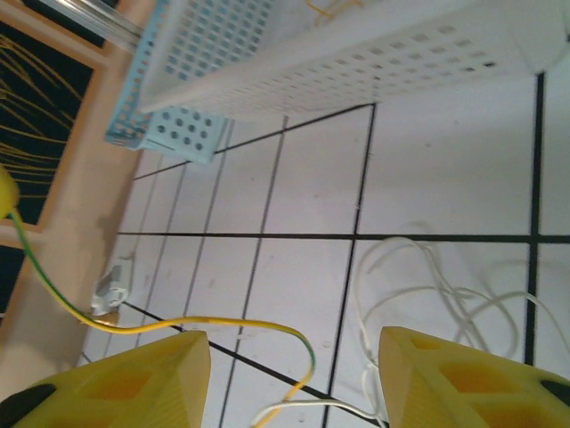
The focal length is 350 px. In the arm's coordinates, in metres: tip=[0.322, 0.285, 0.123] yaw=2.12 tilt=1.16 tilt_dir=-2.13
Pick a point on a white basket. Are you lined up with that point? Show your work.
White basket: at (390, 48)
Spot straight below the gripper: (467, 370)
Gap right in the image ≈ 0.031 m (as if seen from straight overhead; perspective puts the point's pixel left of the landing spot)
Gap up in the image ≈ 0.120 m
Image right, in the arm's axes = (cos(yaw), sin(yaw)) = (cos(2.12), sin(2.12)) = (-0.522, 0.853)
Image up, in the arm's axes = (-sin(yaw), cos(yaw)) = (-0.853, -0.522)
Move = gap right × image right + gap up × image up = 0.031 × (-0.522, 0.853) + 0.120 × (-0.853, -0.522) = (-0.119, -0.036) m
Goal = tip + move = (0.322, 0.285) + (-0.119, -0.036) = (0.203, 0.249) m
Length of the move = √((-0.119)² + (-0.036)²) = 0.124 m
Lined up (within 0.02 m)? 0.124 ≥ 0.02, so no
